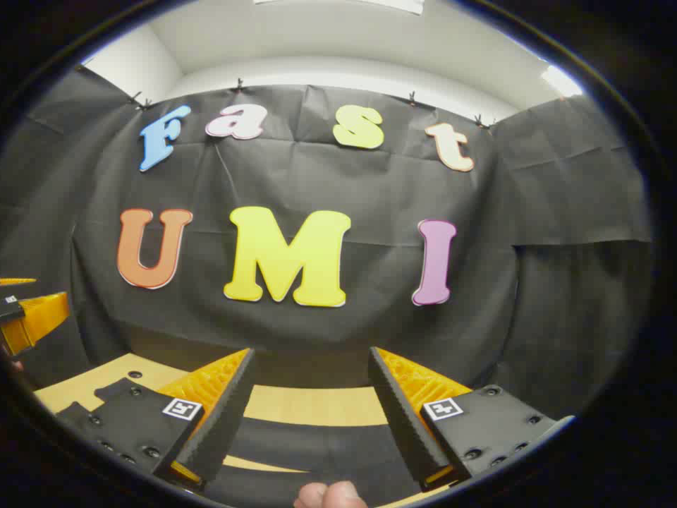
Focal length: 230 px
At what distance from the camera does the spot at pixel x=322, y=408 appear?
0.540 m
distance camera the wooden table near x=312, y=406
0.547 m
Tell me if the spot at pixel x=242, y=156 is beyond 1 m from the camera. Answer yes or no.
no
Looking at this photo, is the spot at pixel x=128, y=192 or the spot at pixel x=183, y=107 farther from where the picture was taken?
the spot at pixel x=183, y=107
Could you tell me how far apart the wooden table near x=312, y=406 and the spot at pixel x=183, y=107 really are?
1.387 m
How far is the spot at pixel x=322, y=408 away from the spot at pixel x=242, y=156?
0.959 m
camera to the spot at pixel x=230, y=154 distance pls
0.651 m
